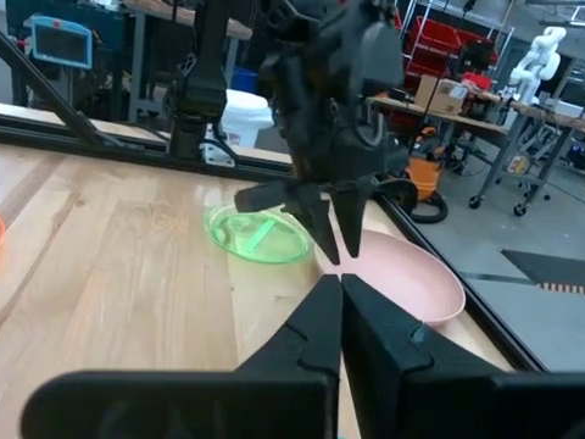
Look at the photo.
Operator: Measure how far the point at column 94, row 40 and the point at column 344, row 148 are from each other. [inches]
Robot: 89.9 in.
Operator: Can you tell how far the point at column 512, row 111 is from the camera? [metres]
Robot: 3.337 m.
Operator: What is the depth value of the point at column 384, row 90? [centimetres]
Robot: 33.1 cm.
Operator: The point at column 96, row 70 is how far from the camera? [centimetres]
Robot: 232.4 cm.
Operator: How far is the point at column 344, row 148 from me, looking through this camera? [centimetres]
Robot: 33.9 cm.
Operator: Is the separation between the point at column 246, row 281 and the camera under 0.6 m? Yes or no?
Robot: Yes.
